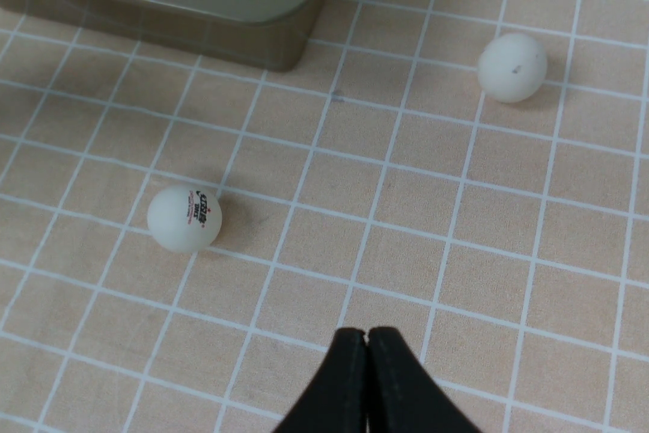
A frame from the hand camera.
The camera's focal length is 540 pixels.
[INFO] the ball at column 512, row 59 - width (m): 0.04
